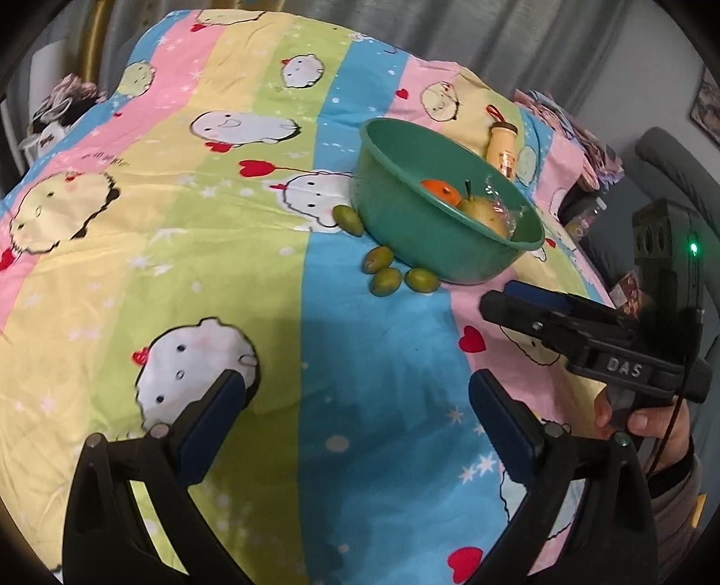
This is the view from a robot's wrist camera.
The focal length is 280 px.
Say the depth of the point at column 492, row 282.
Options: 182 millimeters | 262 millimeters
262 millimeters
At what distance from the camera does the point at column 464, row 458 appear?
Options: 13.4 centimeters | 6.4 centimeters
13.4 centimeters
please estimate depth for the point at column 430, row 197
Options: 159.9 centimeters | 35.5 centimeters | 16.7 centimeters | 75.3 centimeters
16.7 centimeters
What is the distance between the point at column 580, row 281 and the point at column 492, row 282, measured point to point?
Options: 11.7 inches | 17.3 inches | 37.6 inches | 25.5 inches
11.7 inches
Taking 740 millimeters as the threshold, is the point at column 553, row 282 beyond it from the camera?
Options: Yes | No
No
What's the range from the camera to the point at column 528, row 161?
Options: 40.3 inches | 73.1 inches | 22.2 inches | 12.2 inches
22.2 inches
